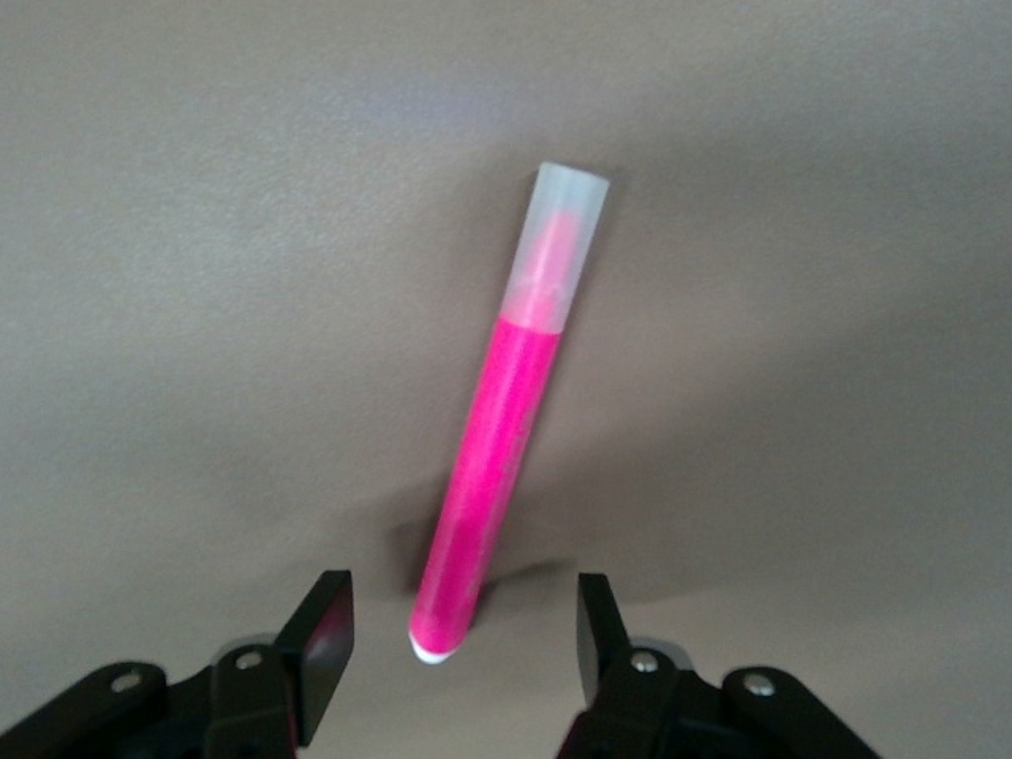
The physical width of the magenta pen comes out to 0.6 in.
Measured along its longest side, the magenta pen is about 5.2 in.
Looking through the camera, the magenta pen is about 5.4 in away.
